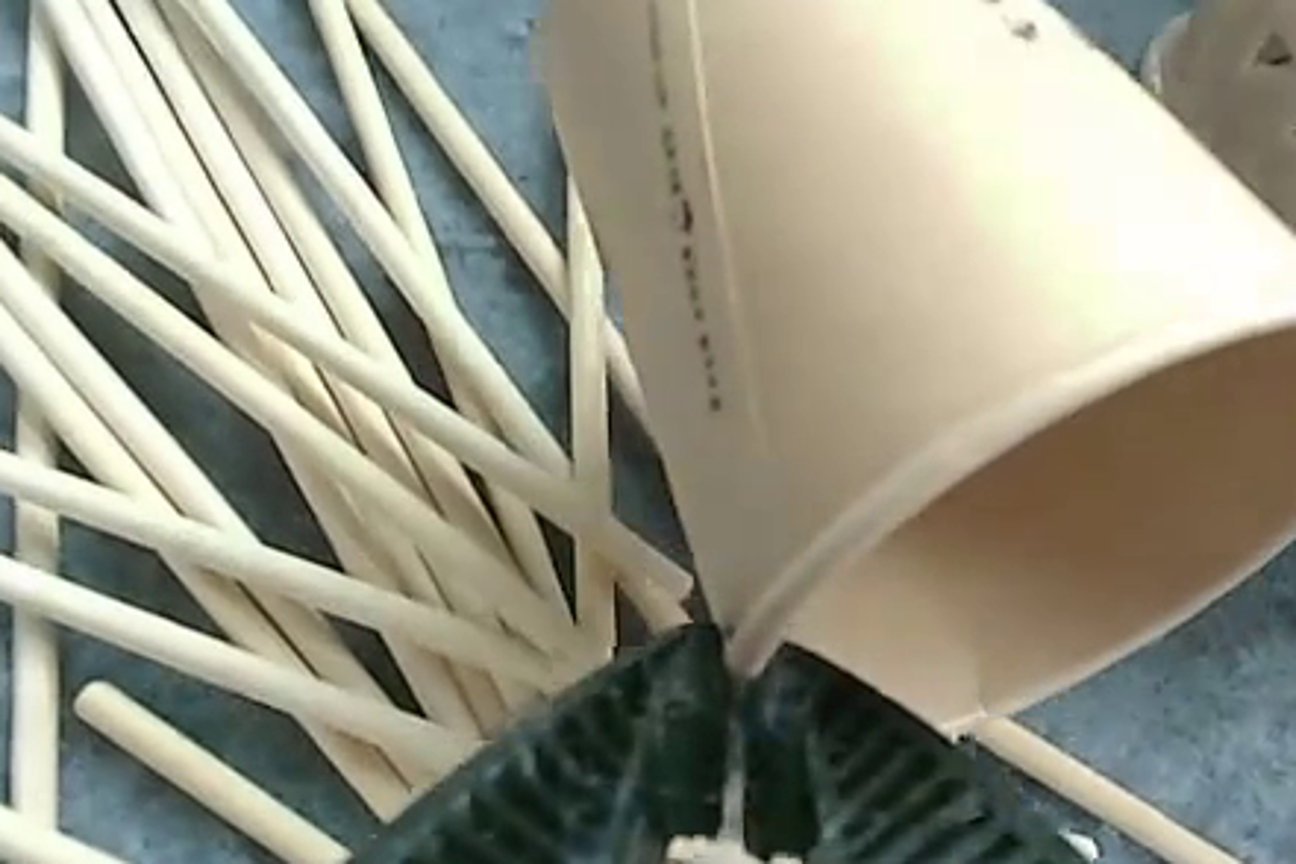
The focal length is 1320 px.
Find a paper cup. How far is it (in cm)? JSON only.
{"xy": [1000, 383], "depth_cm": 9.8}
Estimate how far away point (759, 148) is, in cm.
12.1
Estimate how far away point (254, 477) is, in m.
0.205
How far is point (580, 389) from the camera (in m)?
0.209
